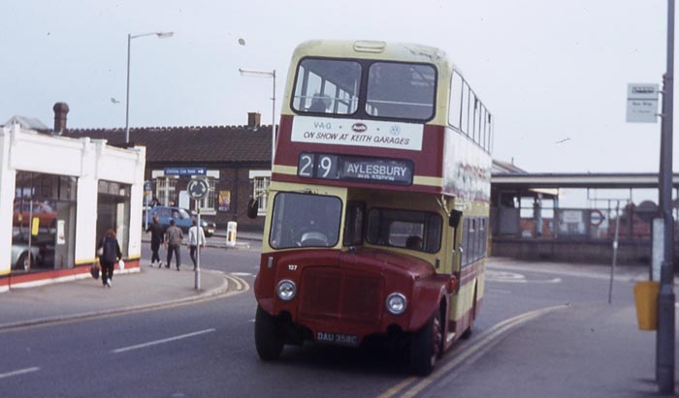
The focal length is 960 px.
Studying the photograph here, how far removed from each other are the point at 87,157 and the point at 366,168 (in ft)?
51.6

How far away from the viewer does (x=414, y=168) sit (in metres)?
12.3

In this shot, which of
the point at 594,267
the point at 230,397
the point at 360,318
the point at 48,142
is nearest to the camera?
the point at 230,397

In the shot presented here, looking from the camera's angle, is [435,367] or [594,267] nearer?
[435,367]

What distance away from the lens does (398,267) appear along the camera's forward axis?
11.9m

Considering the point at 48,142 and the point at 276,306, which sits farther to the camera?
the point at 48,142

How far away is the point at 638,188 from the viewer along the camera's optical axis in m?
49.5

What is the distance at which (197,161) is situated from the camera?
205 feet

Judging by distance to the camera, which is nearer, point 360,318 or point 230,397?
point 230,397

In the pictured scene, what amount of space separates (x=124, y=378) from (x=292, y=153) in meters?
3.60

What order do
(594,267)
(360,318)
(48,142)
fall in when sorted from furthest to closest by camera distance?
(594,267) → (48,142) → (360,318)

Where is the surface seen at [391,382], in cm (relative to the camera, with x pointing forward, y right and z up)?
(1181, 64, -226)

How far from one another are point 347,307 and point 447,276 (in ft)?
6.02

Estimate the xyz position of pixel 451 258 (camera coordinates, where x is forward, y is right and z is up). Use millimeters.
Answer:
(13195, 1545, -816)

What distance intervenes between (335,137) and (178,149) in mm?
53323

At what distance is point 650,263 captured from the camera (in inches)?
450

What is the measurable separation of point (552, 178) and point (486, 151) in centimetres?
3412

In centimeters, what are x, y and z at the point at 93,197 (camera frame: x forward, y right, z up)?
(2686, -690, 5)

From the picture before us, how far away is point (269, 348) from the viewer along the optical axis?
12656mm

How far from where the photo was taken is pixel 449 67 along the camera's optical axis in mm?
12656

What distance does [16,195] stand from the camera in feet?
74.8

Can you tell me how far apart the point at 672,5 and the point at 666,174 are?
78.6 inches

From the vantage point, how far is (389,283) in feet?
38.4
